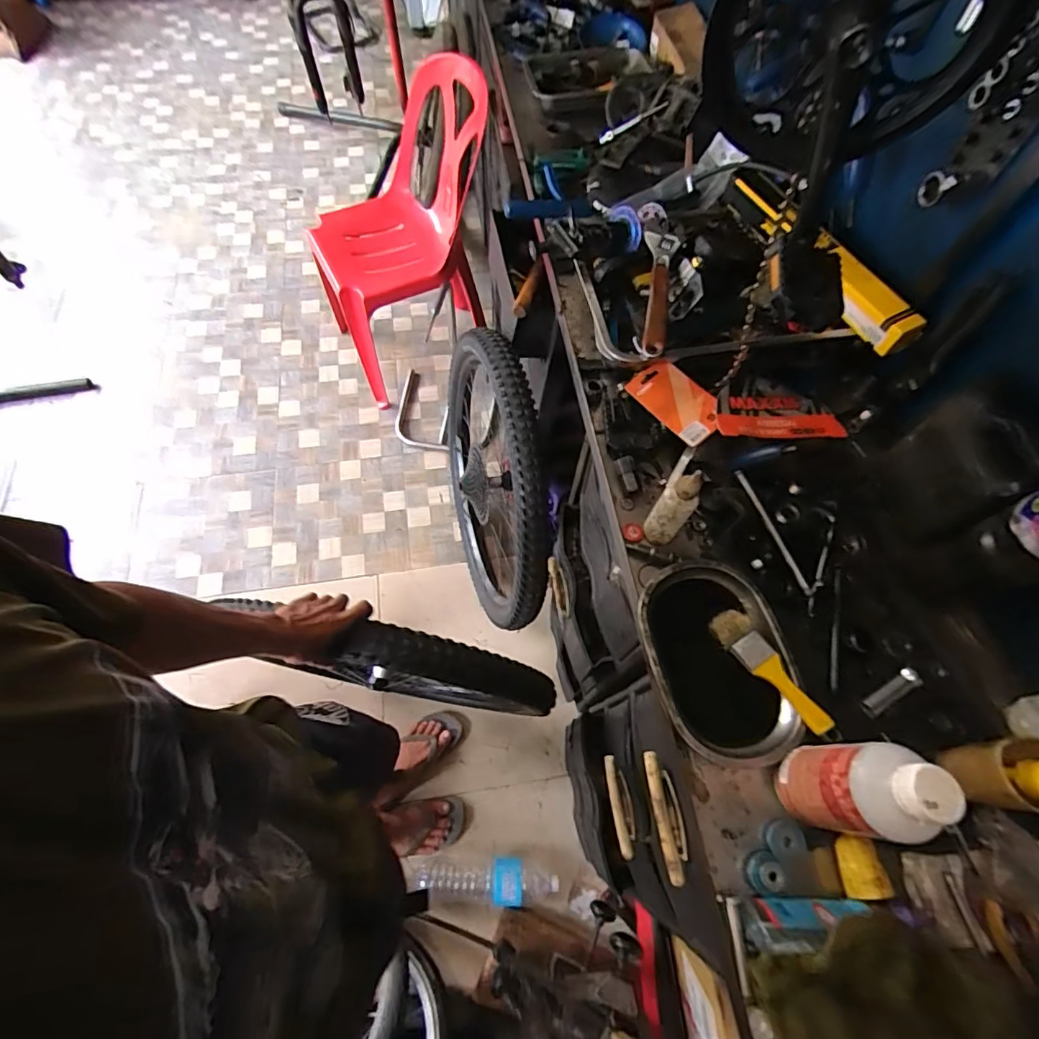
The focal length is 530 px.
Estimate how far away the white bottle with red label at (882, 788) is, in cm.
46.3
